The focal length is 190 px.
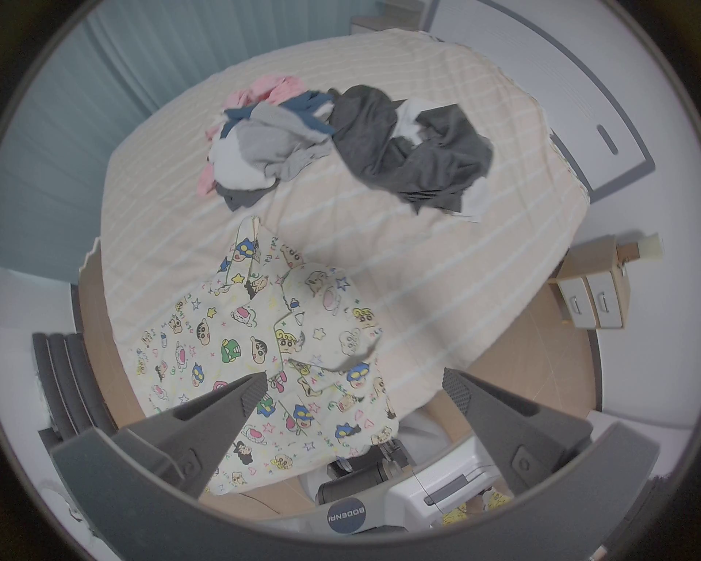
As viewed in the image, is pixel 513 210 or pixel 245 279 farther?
pixel 513 210

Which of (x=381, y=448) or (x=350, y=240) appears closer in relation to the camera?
(x=350, y=240)

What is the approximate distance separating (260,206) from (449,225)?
1.362 feet

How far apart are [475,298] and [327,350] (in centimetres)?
32.8

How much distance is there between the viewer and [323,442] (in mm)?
305

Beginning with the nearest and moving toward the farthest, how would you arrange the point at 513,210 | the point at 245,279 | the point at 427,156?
1. the point at 427,156
2. the point at 245,279
3. the point at 513,210

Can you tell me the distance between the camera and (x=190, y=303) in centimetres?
32.9

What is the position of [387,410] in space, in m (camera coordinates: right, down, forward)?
(0.074, 0.257, 0.325)

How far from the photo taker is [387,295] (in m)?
0.36

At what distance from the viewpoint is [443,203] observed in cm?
34.7

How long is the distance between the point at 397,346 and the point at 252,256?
32.6cm

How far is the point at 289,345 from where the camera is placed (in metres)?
0.33

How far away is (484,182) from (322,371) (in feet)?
1.70

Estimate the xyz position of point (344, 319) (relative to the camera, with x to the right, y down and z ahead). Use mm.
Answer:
(-10, 71, 341)

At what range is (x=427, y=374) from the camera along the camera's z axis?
1.118 ft

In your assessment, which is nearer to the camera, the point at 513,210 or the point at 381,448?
the point at 513,210

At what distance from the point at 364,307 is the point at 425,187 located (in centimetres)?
24.8

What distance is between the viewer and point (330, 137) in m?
0.37

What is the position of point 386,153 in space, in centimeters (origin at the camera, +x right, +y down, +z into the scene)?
(7.8, -27.6, 35.7)

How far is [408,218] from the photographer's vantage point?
37.7 centimetres

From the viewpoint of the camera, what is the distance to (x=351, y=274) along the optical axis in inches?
14.10

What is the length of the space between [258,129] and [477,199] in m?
0.48

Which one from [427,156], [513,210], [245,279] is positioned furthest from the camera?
[513,210]
